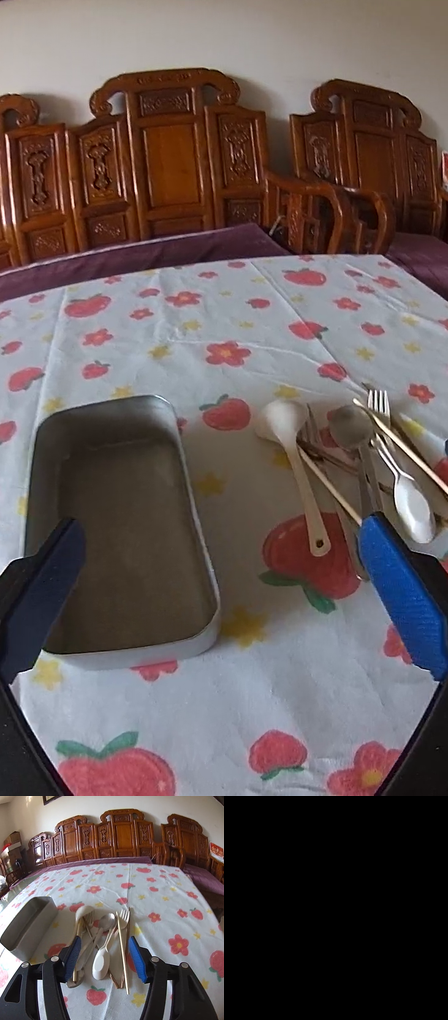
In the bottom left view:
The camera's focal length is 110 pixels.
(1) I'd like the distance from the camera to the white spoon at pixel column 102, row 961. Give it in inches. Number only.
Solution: 6.6
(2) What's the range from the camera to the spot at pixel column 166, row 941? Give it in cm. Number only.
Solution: 20.3
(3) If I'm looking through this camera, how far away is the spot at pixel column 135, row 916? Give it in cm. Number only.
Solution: 26.9
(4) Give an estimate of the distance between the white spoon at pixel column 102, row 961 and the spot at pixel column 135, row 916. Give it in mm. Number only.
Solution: 145
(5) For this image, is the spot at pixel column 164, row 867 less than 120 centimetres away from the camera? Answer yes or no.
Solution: Yes.
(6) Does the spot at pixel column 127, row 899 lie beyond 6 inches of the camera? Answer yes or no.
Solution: Yes.
